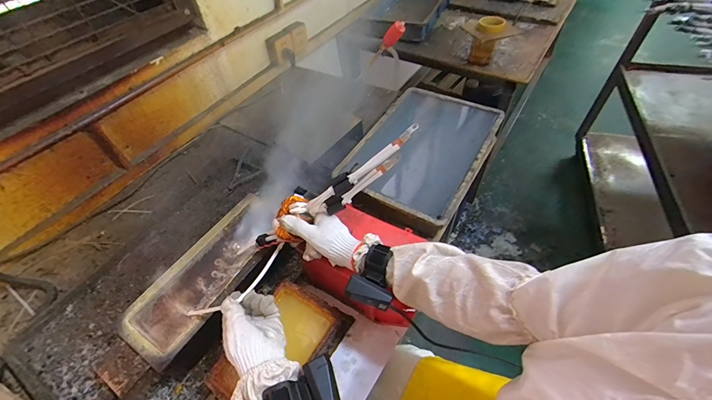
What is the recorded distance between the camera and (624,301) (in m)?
0.26

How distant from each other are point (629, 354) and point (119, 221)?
99.5cm

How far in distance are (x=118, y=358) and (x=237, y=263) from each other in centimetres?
22.9

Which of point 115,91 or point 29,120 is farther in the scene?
point 115,91

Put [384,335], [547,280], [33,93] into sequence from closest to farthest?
[547,280]
[384,335]
[33,93]

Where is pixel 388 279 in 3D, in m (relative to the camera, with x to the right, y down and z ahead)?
(0.049, 0.120, 0.479)

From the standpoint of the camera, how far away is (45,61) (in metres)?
0.69

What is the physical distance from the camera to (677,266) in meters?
0.22

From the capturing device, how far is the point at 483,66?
129.7cm

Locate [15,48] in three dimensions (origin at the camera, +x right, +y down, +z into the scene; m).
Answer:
(-0.703, -0.314, 0.659)

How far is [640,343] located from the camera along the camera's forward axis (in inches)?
8.82

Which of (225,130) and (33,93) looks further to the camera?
(225,130)

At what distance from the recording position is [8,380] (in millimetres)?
578

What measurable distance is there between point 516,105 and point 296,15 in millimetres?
1914

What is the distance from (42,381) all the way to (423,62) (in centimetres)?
150.7

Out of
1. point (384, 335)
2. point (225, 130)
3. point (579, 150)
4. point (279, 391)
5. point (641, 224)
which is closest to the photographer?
point (279, 391)

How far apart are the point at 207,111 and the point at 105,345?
0.73 meters

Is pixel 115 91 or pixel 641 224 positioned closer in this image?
pixel 115 91

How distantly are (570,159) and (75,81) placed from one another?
97.06 inches

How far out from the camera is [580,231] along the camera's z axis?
181.6cm

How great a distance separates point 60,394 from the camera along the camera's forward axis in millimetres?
558

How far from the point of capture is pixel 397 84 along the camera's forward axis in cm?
160.7

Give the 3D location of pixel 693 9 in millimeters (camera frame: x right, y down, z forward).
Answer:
(974, -551, 922)
